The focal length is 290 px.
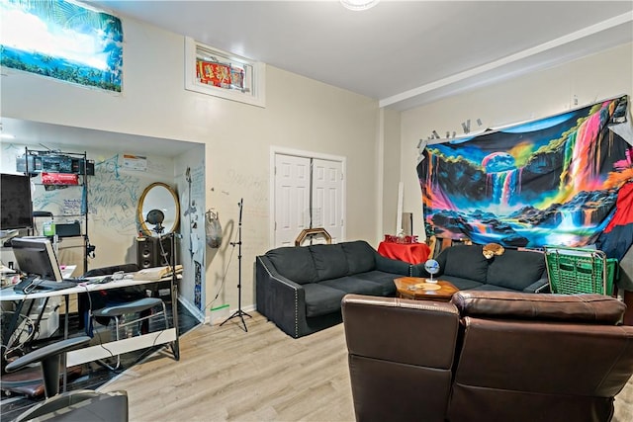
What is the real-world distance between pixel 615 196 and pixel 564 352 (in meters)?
2.82

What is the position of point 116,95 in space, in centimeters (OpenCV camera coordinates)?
(-197, -114, 285)

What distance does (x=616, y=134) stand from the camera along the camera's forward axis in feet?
10.3

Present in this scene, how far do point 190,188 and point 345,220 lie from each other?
94.9 inches

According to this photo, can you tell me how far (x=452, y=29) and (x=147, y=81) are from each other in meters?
3.24

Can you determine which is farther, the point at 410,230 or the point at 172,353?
the point at 410,230

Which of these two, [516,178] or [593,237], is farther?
[516,178]

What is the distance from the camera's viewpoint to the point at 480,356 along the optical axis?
4.72ft

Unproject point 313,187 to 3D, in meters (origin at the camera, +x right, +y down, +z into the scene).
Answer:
(-0.05, -0.36, 4.40)

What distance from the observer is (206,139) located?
3.41 m

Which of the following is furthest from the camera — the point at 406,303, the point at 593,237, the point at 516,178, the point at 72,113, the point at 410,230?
the point at 410,230

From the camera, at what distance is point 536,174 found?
371 cm

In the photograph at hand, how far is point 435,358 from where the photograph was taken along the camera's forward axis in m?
1.50

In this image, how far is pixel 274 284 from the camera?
3365mm

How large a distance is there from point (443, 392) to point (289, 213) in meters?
2.98

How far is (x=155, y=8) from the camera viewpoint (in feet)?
9.01

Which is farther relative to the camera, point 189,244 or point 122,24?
point 189,244

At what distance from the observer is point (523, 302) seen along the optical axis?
145 cm

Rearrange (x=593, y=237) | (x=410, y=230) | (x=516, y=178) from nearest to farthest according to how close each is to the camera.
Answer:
(x=593, y=237)
(x=516, y=178)
(x=410, y=230)

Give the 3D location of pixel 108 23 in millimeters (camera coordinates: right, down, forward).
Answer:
(-2007, -1812, 2799)

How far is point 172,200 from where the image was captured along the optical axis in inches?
173

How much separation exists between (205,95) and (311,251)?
7.77 ft

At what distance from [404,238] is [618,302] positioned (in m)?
3.29
